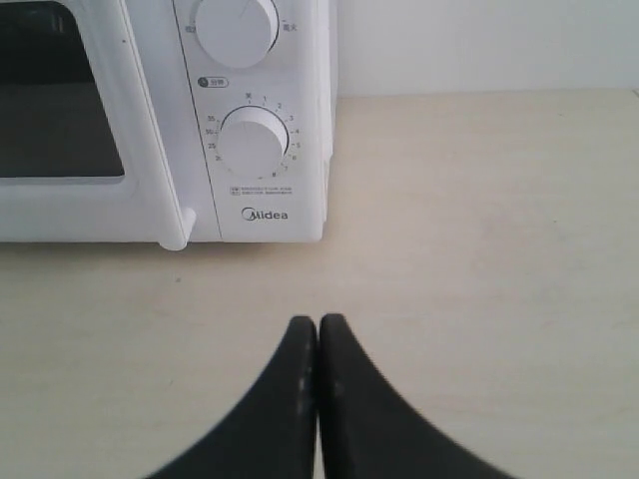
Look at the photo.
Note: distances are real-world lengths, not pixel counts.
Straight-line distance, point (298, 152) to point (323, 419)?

around 10.0 inches

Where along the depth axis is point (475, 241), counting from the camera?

around 16.1 inches

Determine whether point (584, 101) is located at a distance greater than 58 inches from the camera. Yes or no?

no

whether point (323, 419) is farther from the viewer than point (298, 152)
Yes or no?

no

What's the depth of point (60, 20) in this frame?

around 11.8 inches

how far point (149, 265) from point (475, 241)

around 10.6 inches

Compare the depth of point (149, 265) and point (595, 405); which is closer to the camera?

point (595, 405)

